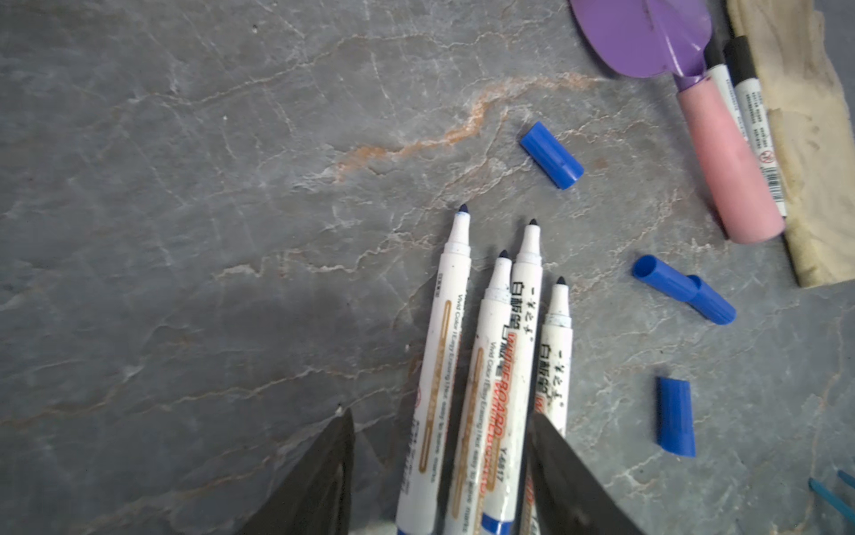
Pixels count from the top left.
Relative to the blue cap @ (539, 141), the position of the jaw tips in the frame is lower.
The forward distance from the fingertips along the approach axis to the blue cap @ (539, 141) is 100 mm.
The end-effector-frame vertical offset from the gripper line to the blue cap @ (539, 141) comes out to 71 mm up.
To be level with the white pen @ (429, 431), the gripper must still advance 14 mm.
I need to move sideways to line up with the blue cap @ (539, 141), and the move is 56 mm right.
